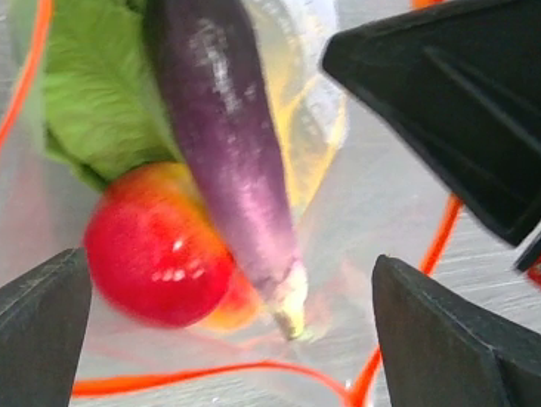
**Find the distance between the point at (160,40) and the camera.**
220 millimeters.

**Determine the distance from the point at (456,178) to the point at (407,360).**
56 millimeters.

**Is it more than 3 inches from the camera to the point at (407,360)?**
Yes.

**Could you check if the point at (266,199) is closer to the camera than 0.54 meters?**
Yes.

